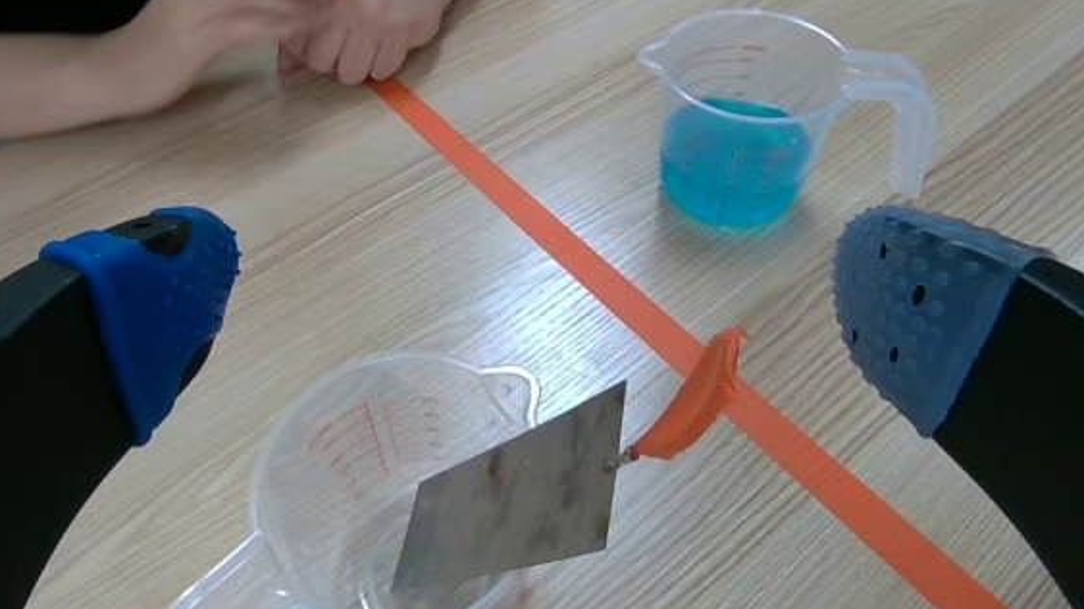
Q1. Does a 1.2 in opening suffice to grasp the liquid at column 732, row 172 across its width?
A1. no

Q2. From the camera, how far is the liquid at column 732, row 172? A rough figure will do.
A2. approximately 14 in

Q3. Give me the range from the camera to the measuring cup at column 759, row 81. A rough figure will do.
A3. approximately 16 in

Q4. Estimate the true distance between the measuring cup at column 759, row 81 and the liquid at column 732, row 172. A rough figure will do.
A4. approximately 3 in

